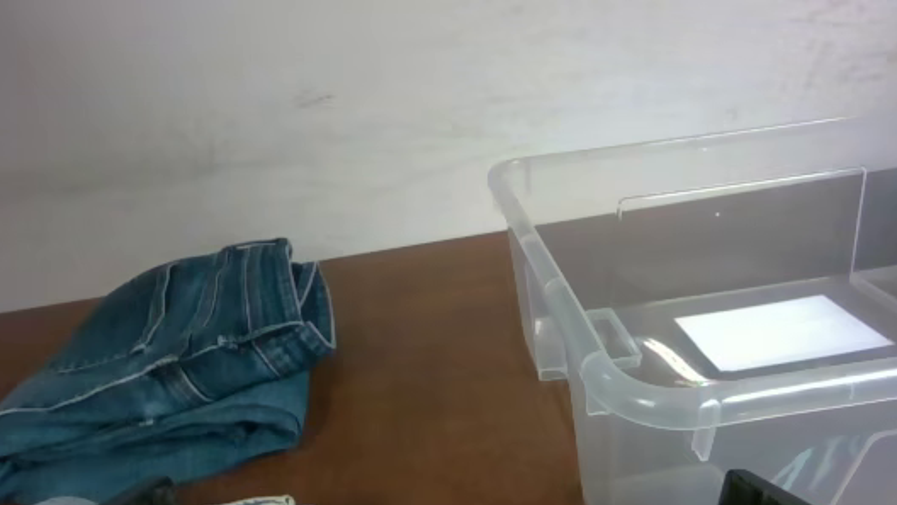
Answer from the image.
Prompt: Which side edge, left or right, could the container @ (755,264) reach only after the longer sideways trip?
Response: left

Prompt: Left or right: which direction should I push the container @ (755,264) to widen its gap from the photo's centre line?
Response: right

